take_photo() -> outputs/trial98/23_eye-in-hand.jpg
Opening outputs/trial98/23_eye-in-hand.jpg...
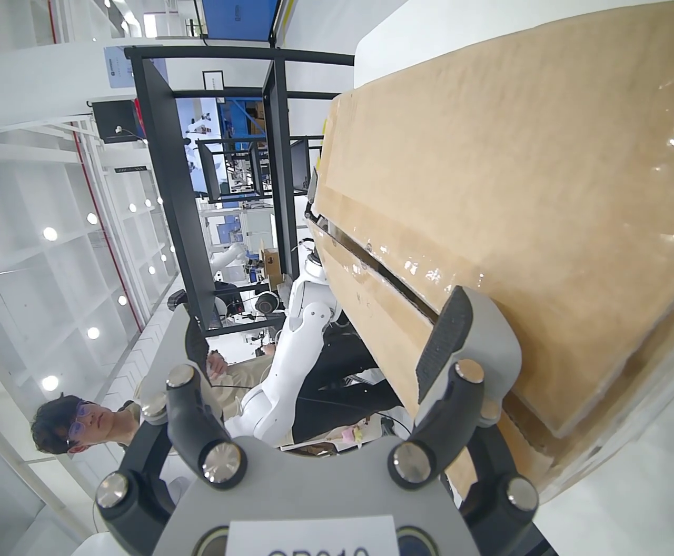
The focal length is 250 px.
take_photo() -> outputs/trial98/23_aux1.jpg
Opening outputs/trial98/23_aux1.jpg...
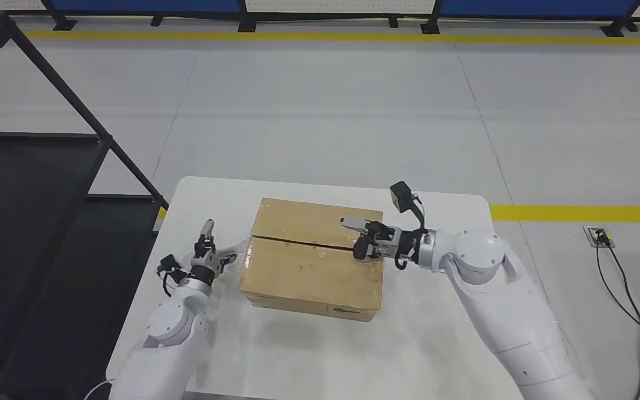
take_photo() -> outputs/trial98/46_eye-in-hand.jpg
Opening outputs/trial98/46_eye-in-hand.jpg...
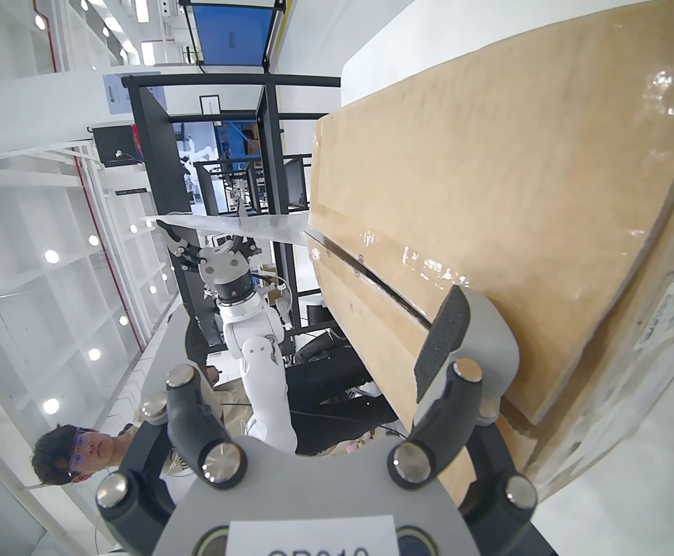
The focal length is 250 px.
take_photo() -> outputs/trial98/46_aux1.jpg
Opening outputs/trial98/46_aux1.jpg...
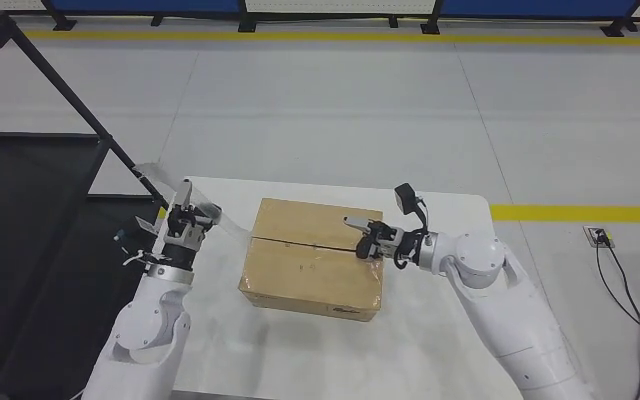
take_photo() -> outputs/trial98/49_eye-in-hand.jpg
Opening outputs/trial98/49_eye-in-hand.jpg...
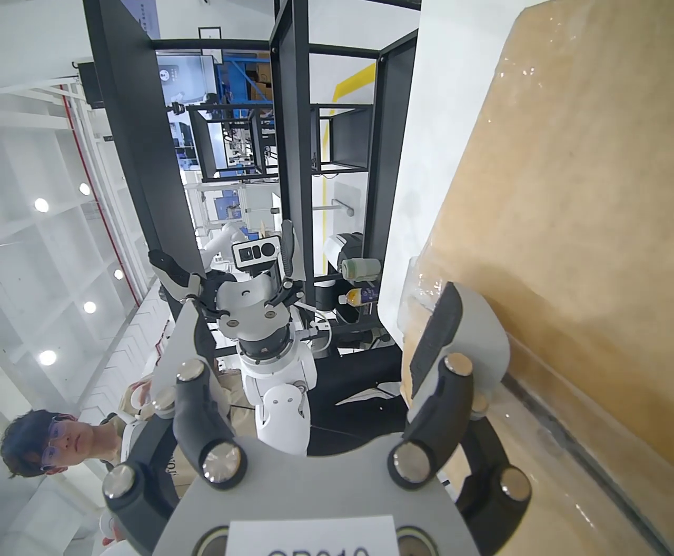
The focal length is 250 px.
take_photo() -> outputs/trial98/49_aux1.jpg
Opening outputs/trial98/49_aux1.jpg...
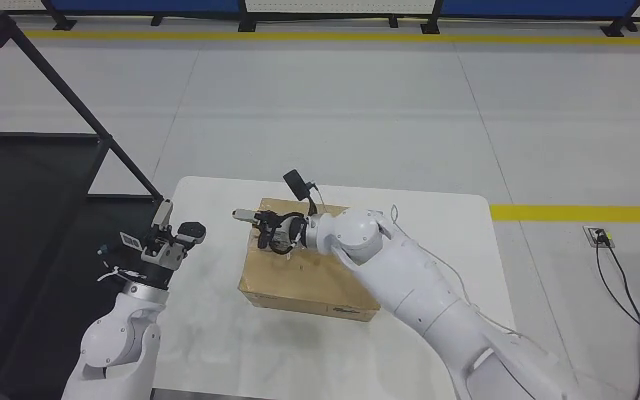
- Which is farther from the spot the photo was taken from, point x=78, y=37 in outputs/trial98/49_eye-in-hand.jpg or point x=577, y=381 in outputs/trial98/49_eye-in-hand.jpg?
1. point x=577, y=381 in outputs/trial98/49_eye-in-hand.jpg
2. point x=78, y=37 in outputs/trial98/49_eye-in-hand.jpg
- 2
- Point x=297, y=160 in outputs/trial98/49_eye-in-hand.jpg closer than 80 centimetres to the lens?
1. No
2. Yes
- 2
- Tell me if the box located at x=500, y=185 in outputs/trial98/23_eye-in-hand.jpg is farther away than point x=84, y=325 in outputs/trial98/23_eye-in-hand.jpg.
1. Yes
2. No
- 2
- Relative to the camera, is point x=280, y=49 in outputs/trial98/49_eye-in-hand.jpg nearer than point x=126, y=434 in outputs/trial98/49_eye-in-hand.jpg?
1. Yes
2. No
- 1
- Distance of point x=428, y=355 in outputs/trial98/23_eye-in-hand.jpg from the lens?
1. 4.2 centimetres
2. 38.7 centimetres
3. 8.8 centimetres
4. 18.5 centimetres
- 3
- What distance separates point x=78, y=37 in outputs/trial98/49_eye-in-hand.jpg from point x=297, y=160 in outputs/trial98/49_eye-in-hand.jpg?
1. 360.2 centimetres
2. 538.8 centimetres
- 1
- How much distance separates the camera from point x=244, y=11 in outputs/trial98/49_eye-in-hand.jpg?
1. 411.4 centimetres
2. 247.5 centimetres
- 2
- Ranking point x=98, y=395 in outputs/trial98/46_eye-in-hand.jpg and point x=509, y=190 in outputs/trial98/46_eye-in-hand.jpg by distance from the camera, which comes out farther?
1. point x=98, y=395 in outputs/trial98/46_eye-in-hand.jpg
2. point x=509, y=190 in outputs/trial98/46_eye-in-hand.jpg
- 1
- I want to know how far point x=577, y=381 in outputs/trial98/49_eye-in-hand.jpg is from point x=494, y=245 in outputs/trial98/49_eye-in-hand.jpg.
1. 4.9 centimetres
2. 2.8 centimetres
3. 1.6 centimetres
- 1
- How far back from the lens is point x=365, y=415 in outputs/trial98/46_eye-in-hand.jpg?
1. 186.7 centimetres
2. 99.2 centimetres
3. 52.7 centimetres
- 2
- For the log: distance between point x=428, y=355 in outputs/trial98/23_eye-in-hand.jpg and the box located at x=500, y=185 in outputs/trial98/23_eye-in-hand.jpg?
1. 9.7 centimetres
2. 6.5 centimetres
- 2
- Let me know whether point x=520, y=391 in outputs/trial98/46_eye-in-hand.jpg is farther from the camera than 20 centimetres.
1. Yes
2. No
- 2
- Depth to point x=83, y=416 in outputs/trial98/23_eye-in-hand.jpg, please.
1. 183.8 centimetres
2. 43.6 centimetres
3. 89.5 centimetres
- 3
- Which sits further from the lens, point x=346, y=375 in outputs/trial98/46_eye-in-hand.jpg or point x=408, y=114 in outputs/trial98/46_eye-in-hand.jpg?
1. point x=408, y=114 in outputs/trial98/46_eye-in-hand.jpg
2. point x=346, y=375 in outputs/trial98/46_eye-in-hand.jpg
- 2
